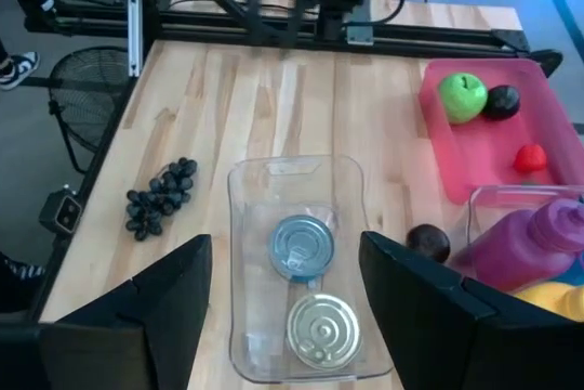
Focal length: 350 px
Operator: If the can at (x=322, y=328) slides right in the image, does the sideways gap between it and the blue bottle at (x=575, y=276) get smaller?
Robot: Yes
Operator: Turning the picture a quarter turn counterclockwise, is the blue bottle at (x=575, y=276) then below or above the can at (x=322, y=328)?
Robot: Above
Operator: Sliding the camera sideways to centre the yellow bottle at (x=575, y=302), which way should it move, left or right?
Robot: Right
